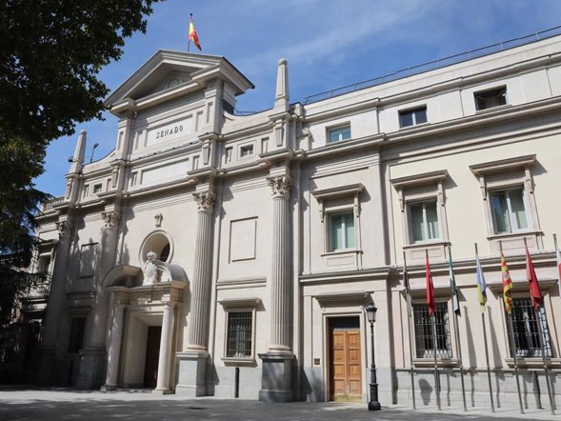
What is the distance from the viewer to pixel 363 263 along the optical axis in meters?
17.6

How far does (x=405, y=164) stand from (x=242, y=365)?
1027 centimetres

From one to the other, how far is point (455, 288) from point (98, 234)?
62.3 feet

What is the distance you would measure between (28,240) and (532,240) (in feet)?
77.2

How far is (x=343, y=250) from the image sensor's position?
18.1 meters

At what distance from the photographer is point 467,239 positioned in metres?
16.1

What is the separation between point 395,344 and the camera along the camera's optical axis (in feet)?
53.3

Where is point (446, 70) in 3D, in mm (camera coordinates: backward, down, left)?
(-18483, -5526, -6562)

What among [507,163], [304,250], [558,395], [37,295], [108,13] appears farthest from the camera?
[37,295]

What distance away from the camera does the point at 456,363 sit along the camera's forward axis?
1498cm

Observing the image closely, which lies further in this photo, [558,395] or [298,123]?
[298,123]

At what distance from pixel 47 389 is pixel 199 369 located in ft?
27.3

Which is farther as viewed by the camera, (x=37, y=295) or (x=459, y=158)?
(x=37, y=295)

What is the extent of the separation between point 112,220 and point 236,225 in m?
7.77

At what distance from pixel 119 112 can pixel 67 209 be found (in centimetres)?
636

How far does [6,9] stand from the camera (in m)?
9.55

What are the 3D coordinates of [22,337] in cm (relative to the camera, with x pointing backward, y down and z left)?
(-2627, 722, 1465)

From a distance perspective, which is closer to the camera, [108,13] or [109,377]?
[108,13]

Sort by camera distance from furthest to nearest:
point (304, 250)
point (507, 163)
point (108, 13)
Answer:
point (304, 250) > point (507, 163) > point (108, 13)

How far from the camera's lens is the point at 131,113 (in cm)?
2652

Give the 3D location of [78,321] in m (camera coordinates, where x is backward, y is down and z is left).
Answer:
(-24.62, 5.90, 10.73)

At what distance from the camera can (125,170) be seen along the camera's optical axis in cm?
2553

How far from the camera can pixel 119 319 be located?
2184 centimetres
